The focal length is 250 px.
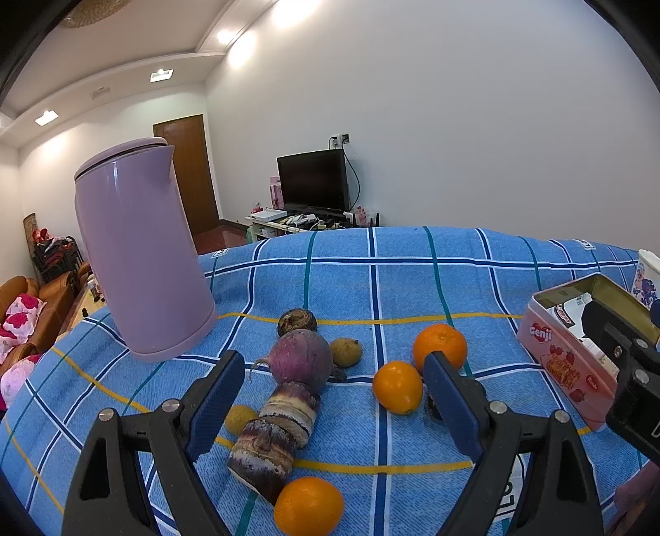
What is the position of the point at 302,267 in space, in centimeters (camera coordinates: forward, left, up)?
(30.8, 3.6, 2.0)

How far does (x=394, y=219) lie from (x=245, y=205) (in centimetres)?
238.0

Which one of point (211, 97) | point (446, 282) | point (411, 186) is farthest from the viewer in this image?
point (211, 97)

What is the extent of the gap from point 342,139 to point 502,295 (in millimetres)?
1690

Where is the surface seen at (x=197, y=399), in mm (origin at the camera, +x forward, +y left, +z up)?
(73, 47, -40)

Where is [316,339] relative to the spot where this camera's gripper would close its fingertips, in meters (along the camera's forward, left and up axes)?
(0.051, 0.011, -0.006)

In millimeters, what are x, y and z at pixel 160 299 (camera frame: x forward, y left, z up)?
(213, 172, -16)

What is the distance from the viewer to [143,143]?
159 mm

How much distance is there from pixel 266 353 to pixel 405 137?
1.471 metres

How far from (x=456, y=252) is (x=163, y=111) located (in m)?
4.732

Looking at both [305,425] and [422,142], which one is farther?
[422,142]

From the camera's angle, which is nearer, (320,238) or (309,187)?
(320,238)

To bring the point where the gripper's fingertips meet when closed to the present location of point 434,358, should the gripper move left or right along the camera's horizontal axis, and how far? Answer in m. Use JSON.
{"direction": "right", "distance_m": 0.044}

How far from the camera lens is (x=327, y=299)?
28.4 centimetres

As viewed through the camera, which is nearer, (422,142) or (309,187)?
(422,142)

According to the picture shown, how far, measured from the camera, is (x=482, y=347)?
203 millimetres

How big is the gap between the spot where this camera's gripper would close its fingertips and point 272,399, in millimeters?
58

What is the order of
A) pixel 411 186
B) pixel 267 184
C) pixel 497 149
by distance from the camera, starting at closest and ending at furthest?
pixel 497 149 < pixel 411 186 < pixel 267 184

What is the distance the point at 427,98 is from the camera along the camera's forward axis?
3.421 feet

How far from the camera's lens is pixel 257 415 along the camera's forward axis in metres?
0.156

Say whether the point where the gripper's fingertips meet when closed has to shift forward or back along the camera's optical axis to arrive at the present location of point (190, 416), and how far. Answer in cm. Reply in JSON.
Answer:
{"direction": "back", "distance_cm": 6.6}

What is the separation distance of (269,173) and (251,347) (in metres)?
2.626

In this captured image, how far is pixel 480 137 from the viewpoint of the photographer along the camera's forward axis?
0.947 metres

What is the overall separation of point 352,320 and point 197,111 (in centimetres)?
475.7

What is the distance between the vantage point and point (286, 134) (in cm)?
202.7

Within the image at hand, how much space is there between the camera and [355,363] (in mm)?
212

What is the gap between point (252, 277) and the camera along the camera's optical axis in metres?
0.317
